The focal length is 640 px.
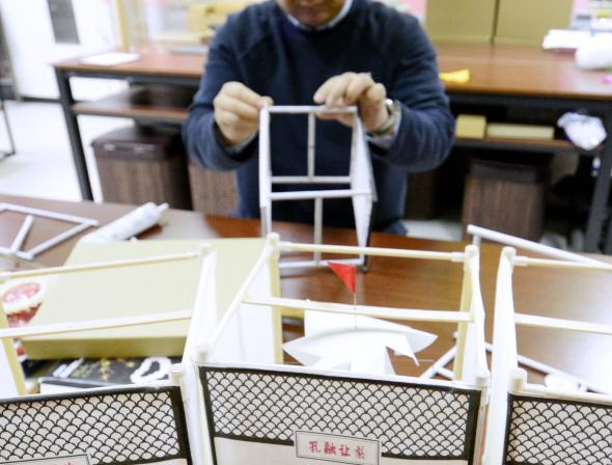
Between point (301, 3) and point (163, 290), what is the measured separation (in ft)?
2.69

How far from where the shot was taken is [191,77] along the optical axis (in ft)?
8.89

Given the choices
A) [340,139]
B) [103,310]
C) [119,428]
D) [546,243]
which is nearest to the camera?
[119,428]

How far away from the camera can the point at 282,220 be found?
1545mm

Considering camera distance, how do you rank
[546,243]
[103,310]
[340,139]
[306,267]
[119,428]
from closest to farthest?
[119,428]
[103,310]
[306,267]
[340,139]
[546,243]

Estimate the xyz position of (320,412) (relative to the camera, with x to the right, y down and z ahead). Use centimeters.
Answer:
(1, 12, 42)

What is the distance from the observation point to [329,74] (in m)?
1.57

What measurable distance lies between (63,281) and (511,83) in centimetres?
191

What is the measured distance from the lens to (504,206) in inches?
100

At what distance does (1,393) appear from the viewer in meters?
0.68

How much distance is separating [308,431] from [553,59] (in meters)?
2.71

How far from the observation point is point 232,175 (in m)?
2.73

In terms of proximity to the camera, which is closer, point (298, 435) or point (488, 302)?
point (298, 435)

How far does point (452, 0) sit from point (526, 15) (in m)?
0.36

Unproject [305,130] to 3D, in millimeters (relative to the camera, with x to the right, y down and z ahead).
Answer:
(-1, -248, 1570)

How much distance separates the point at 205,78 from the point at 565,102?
4.45 ft

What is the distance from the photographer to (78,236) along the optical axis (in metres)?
1.28

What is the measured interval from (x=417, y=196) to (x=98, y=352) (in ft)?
7.86

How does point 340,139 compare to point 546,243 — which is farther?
point 546,243

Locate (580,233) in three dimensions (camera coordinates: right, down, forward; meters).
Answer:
(1.25, 0.00, 2.87)

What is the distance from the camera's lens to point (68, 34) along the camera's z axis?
4.84m

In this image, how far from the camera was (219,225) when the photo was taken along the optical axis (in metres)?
1.30

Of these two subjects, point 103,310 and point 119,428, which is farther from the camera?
point 103,310
